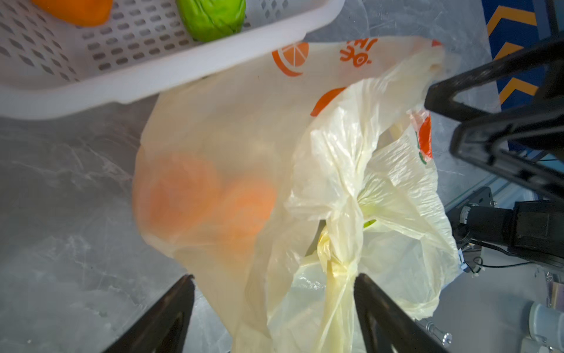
<question>If you had to nudge the green fruit seen at <212, 18> out of the gripper's reach, which direction, left or right, in the camera frame would you nudge it?
[A] left
[B] right</question>
<answer>A</answer>
<question>From the viewpoint of someone looking out from the camera, is the white basket seen at <69, 69> on their right or left?
[A] right
[B] left</question>
<answer>B</answer>
<question>Going by the picture, should the white basket seen at <69, 69> be shifted left or right to make it less off-centre?
[A] right
[B] left</question>
<answer>A</answer>
